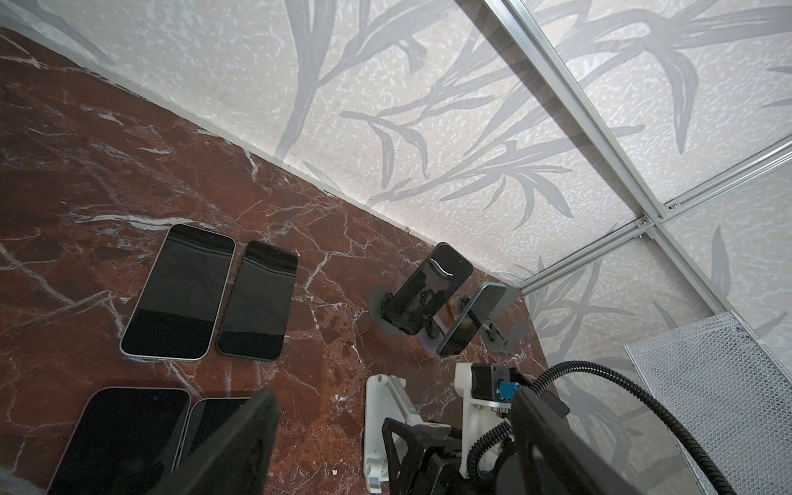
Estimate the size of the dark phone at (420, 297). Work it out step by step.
Actual size ≈ 14.4 cm
Opposite edges: (396, 326), (459, 253)
Size in pixels = √((459 - 396)² + (326 - 253)²) = 96 px
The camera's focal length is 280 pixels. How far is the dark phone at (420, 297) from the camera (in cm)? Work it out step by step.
Distance from the camera = focal length · actual size / size in pixels = 280 · 14.4 / 96 = 42.0 cm
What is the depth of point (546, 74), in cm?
42.2
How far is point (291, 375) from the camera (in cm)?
34.0
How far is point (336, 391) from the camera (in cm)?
36.4
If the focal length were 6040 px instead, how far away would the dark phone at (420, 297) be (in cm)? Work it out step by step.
Distance from the camera = focal length · actual size / size in pixels = 6040 · 14.4 / 96 = 906.0 cm
